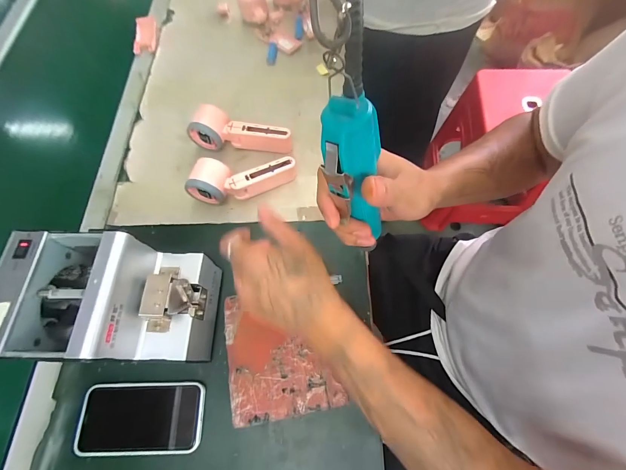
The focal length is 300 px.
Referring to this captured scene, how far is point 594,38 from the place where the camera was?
1372 millimetres

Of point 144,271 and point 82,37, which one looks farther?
point 82,37

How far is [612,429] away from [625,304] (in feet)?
0.315

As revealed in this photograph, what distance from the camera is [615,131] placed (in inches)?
8.61

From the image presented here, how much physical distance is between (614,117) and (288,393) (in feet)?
1.262

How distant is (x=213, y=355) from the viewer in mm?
393

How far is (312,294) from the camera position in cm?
30.0

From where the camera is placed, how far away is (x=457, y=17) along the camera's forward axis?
0.531 meters

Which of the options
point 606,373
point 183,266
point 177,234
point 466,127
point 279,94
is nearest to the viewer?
point 606,373

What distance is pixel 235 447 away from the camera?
358 mm

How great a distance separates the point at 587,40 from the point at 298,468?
201.7 centimetres

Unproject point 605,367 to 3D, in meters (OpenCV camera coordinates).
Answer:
(0.213, 0.096, 0.219)

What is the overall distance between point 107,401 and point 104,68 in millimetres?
1281

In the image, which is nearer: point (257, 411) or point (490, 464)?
point (490, 464)

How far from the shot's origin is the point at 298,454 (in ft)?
1.182

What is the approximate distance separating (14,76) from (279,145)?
1.188 metres

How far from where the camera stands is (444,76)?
0.693m

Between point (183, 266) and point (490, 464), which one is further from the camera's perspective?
point (183, 266)

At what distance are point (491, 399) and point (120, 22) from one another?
4.950ft

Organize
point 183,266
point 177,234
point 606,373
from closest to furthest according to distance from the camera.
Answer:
point 606,373 < point 183,266 < point 177,234

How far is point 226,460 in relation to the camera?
1.153 feet

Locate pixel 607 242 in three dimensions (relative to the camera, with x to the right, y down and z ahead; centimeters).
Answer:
(21.2, 0.5, 21.6)

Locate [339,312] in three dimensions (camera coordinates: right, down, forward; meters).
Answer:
(0.026, 0.076, 0.299)
